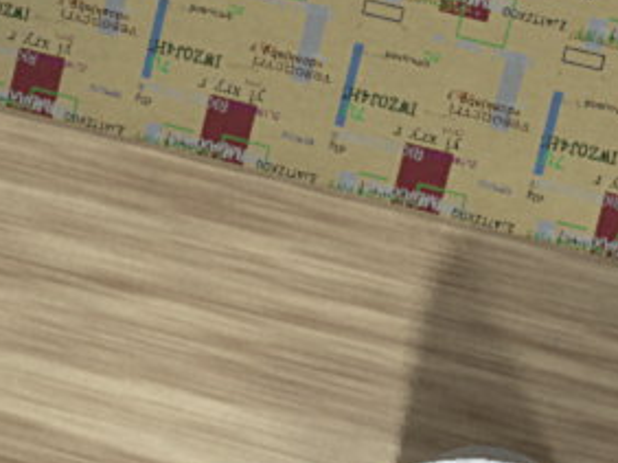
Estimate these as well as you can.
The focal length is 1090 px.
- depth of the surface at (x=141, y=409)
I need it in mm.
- The surface at (x=141, y=409) has a depth from the camera of 295 millimeters.
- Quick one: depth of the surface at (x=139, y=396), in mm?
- The range from the camera to the surface at (x=139, y=396) is 295 millimeters.
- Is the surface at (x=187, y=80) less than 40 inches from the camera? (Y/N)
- N
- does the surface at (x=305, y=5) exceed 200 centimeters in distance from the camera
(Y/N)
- N
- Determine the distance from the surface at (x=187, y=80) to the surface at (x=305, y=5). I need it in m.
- The surface at (x=187, y=80) and the surface at (x=305, y=5) are 0.149 meters apart.
